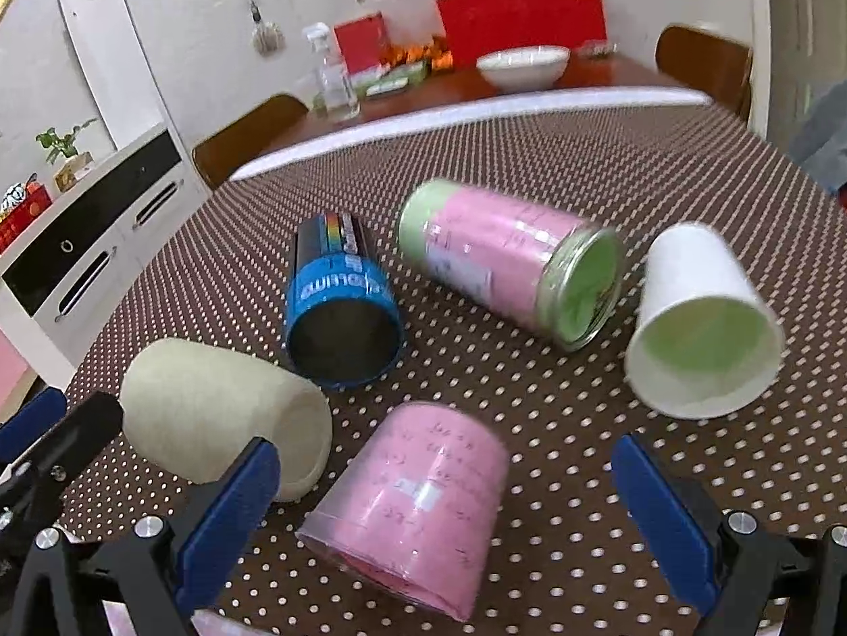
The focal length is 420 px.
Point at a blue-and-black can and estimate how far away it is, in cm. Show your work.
Pixel: (343, 322)
Endpoints: (287, 299), (394, 299)
Span in pixels = 394 − 287 = 107 px
Real span ≈ 5.9 cm
Distance from the camera = focal length × real span / span in pixels = 420 × 5.9 / 107 = 23.2 cm
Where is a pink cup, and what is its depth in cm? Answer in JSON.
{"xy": [407, 518], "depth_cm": 11.8}
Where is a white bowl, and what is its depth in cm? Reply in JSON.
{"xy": [523, 69], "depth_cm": 58.4}
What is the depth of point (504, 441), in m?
0.194
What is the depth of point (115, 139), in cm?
119.0
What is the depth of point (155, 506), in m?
0.201
